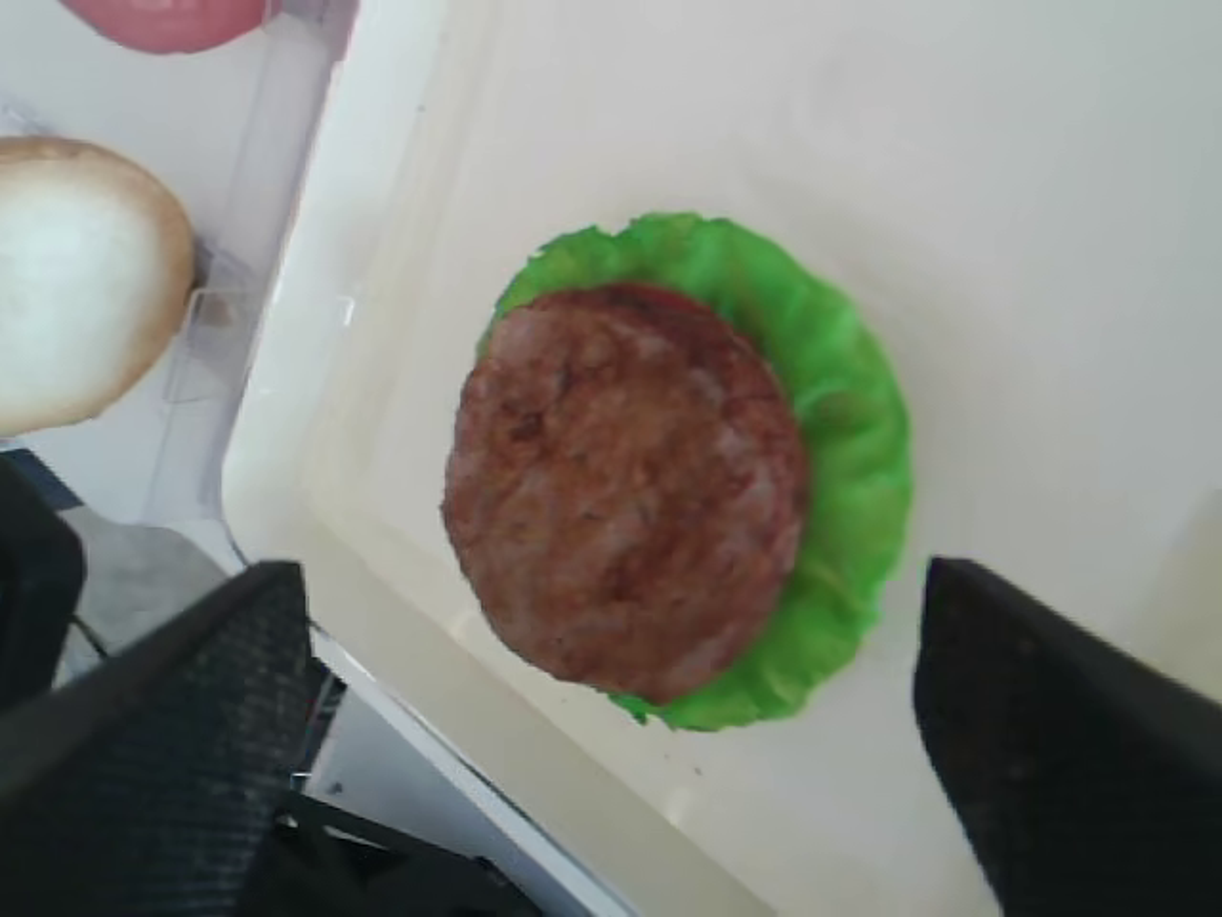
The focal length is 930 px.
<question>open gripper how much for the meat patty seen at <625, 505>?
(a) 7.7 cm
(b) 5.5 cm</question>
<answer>a</answer>
